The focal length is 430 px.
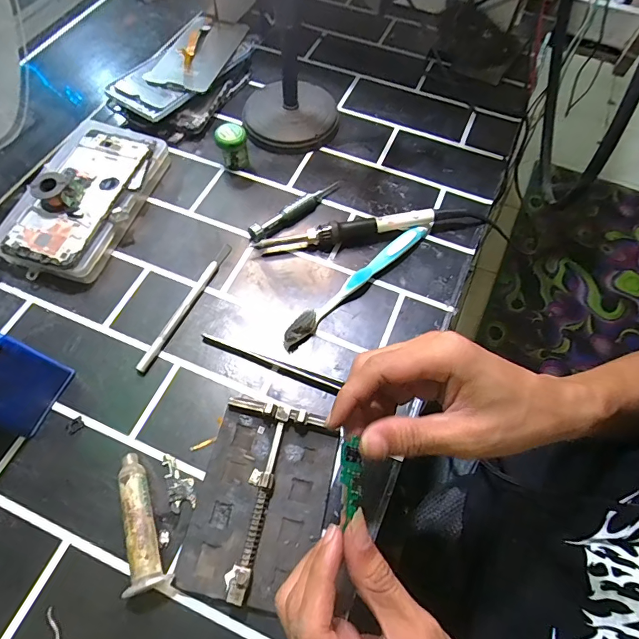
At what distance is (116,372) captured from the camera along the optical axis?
1.156ft

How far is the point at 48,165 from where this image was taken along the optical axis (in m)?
0.42

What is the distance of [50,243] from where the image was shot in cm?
37.9

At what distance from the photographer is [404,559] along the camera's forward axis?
0.43m

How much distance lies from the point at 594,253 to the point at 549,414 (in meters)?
1.44

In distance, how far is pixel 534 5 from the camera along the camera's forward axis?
66.1 centimetres

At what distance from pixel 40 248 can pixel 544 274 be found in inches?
54.36

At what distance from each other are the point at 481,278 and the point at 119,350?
1190 mm

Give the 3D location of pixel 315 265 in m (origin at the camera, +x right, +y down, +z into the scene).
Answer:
(-0.003, -0.050, 0.404)

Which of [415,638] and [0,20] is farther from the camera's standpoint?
[0,20]

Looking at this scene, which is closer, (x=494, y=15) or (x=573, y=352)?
(x=494, y=15)

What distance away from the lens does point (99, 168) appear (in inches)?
16.32

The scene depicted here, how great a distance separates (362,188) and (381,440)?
11.95 inches

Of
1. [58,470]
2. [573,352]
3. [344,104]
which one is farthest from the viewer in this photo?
[573,352]

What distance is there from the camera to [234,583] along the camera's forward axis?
265mm

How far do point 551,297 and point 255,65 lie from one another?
1.14 metres

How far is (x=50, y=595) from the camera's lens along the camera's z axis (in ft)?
0.91

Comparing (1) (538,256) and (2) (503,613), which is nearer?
(2) (503,613)

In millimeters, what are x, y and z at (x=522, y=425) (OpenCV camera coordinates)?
(109, 57, 229)

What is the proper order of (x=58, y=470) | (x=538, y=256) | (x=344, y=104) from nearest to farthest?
(x=58, y=470)
(x=344, y=104)
(x=538, y=256)

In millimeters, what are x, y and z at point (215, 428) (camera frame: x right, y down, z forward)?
(-80, 84, 330)

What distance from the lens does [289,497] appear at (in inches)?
11.95
